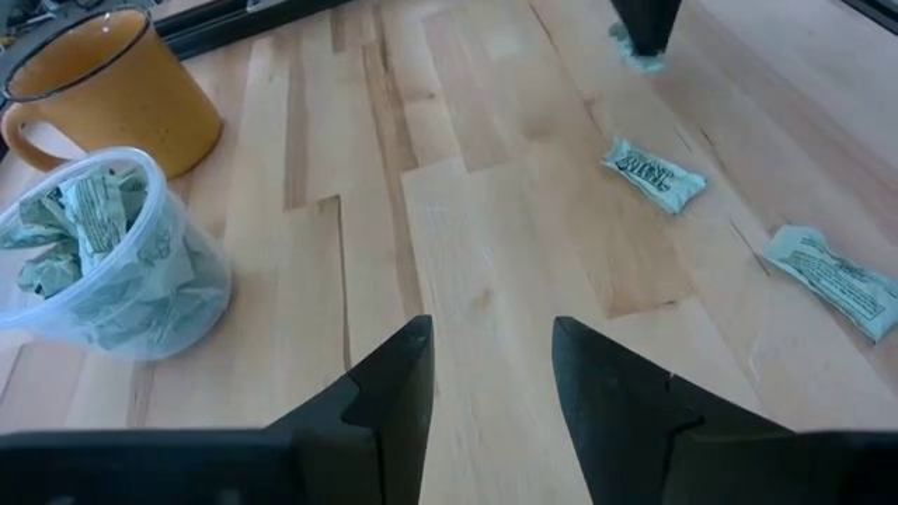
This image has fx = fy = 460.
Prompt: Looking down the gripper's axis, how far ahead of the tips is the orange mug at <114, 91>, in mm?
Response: Approximately 226 mm.

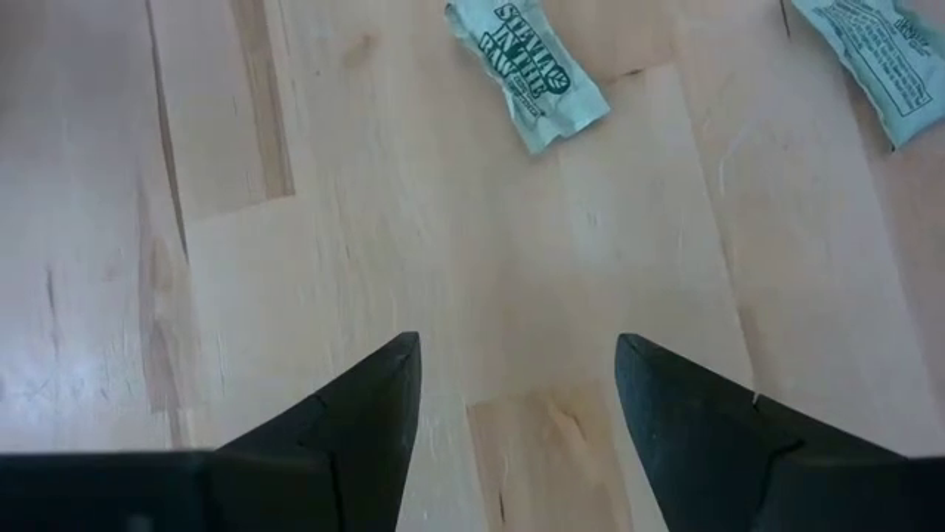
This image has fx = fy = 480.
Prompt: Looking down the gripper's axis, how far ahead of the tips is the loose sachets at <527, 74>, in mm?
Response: Approximately 63 mm.

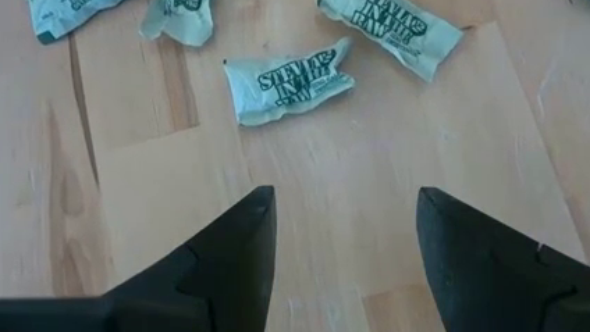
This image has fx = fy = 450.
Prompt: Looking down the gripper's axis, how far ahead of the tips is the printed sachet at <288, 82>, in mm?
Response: Approximately 72 mm.

